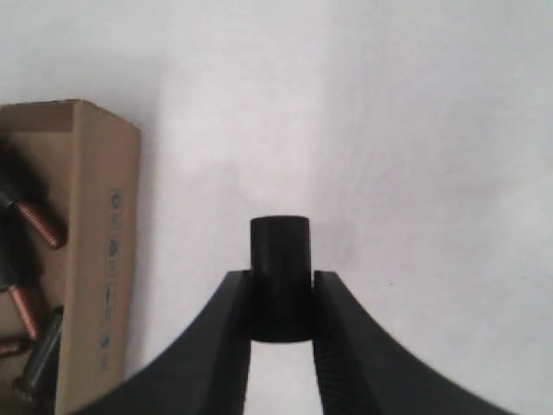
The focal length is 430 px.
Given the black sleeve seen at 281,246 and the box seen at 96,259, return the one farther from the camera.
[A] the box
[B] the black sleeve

A

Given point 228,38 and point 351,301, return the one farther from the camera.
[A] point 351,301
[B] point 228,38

B

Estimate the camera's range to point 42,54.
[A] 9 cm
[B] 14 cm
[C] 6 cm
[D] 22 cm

D

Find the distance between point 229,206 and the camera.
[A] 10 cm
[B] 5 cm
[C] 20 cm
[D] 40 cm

C

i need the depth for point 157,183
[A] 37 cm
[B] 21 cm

B

